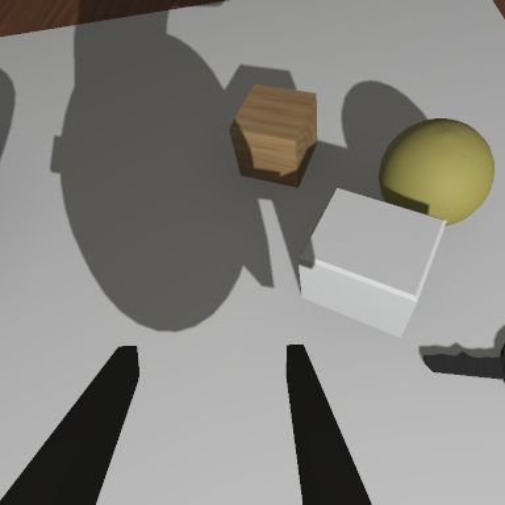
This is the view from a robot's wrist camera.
(1) How close are the fingertips to the ball, distance-wise?
Solution: about 4.0 inches
(2) Starting from the current fingertip position, how should the arm move in the gripper frame to reach pixel (113, 24)?
Solution: left by 3.2 inches, up by 5.1 inches, forward by 8.9 inches
(3) To line the hand up with the block at (368, 259), how far left or right, and how far up or down?
Solution: right by 2.0 inches, up by 1.0 inches
(4) Is it pixel (236, 297) or the block at (275, 134) that's closer to the gripper fingers?
Solution: pixel (236, 297)
(5) How far ahead of the fingertips is the block at (368, 259), measured along the gripper's pointing direction?
Solution: about 0.6 inches
